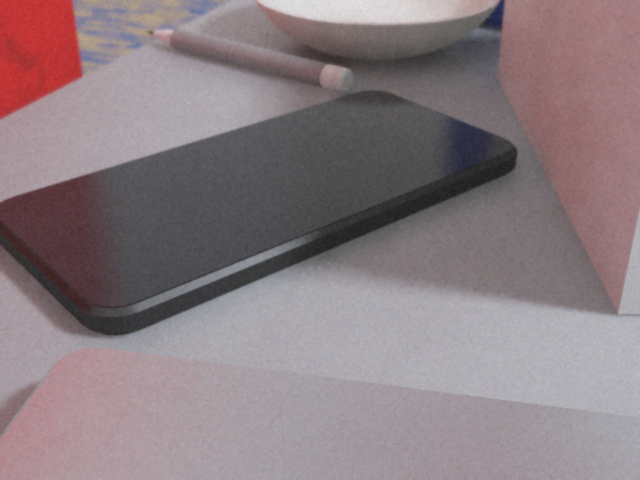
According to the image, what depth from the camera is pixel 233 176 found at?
27.8 centimetres

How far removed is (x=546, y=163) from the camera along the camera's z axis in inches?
11.70

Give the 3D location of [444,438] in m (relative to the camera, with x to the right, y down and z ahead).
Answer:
(0.024, 0.038, 0.170)

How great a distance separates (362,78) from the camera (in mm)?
380

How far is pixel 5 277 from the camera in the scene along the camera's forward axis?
0.795 feet

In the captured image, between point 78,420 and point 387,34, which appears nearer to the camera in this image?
point 78,420

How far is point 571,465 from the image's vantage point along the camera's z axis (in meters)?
0.164

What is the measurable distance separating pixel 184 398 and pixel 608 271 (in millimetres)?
119

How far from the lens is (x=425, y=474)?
162 mm

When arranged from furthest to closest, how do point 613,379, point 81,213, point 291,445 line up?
point 81,213
point 613,379
point 291,445

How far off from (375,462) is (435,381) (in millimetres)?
43

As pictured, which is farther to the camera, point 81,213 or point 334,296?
point 81,213

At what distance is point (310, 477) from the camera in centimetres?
16.1

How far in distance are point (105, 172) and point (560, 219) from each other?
143 millimetres

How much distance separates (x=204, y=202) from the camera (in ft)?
0.863

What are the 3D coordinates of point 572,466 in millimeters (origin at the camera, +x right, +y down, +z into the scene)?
(47, 42, 164)

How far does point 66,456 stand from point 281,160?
144mm
